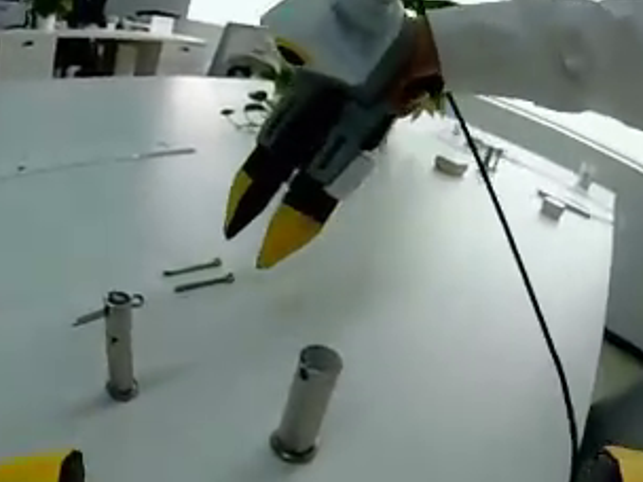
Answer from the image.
What distance is the loose cotter pins at pixel 191,267 from the camera at? Report lengths in millimetres.
346
how about the point at 567,214, is it farther than 400 millimeters from the camera
Write 1 for yes and 0 for no.
1
Give the 3D distance separating the point at 567,214 and the loose cotter pins at pixel 191,267. Report lengths in millimetres.
893
Compare the point at 432,309 with the point at 212,30: which one is closer to the camera?
point at 432,309
Can you tell how far the point at 627,409 is from the camera? Report lengths in millimetres.
261
Quick check: how far is the point at 284,430 from the point at 212,30? Report lengths in millimetres.
4069
the depth at the point at 500,411? Report lengths in millimetres.
281
I'd like the distance from the camera to the point at 117,58. Report lengths in millimetres.
3058
